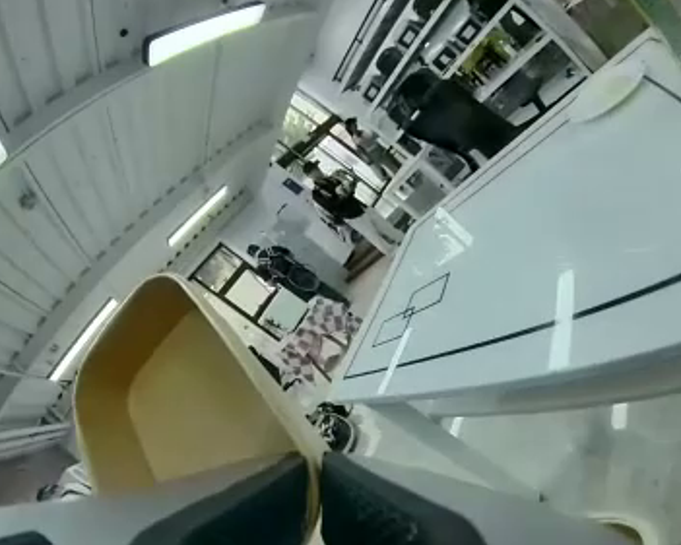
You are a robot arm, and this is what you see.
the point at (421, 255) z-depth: 67.9 centimeters
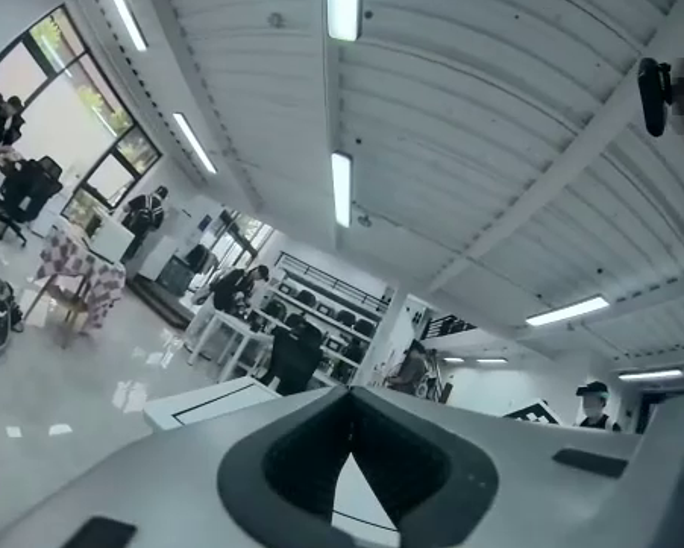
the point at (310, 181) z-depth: 326.0 centimeters
